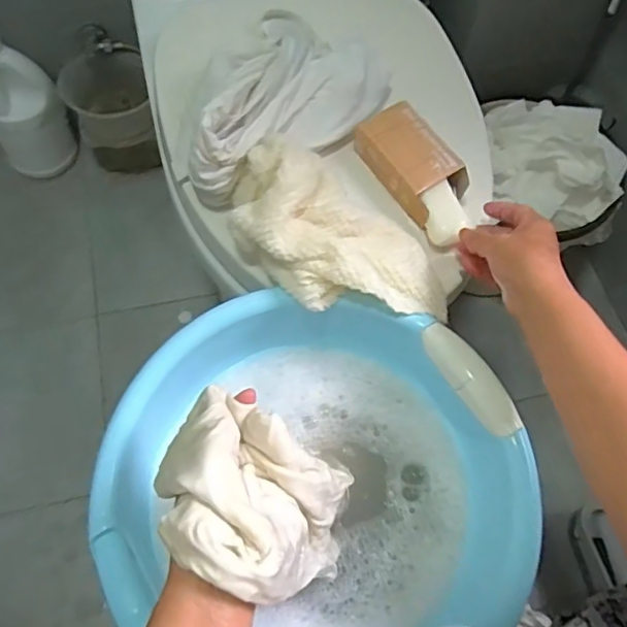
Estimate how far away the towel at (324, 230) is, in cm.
52.5
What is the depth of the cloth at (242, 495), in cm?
39.1
